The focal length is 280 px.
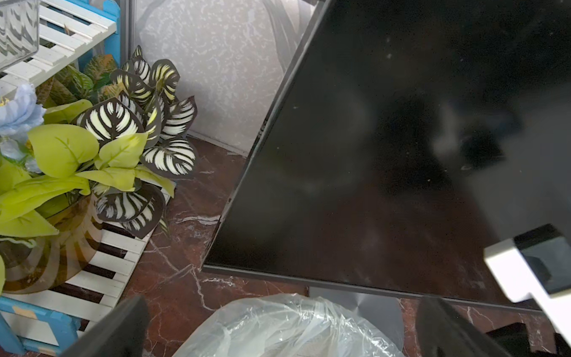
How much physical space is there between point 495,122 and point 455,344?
142mm

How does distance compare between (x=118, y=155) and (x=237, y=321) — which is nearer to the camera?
(x=237, y=321)

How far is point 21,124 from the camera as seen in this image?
20.3 centimetres

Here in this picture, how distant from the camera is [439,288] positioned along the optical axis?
38.3 centimetres

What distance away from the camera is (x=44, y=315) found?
26.3 centimetres

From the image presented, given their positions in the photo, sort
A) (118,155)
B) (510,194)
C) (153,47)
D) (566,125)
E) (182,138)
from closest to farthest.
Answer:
(566,125) < (510,194) < (118,155) < (182,138) < (153,47)

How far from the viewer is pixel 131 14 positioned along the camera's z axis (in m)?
0.51

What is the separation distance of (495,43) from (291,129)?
10.8 cm

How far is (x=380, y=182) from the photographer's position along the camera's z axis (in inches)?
8.41

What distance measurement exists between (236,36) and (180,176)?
36.6 cm

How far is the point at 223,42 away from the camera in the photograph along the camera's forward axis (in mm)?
539

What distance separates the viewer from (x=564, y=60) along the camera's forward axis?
0.14m

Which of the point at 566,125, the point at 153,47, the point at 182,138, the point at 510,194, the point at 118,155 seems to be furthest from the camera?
the point at 153,47

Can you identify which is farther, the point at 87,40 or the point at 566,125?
the point at 87,40

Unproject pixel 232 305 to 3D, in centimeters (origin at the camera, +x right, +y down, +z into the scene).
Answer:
(-3.9, 8.6, 21.8)

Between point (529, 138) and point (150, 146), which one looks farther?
point (150, 146)

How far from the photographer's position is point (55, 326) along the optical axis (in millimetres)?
268

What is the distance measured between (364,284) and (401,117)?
0.836ft

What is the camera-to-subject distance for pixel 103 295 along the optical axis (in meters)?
0.41

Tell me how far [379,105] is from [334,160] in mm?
49

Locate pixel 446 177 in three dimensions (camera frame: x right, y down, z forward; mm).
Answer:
(117, -2, 210)

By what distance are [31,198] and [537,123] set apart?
36.2 centimetres

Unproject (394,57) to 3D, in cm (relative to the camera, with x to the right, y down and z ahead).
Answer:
(5.3, -5.5, 13.4)
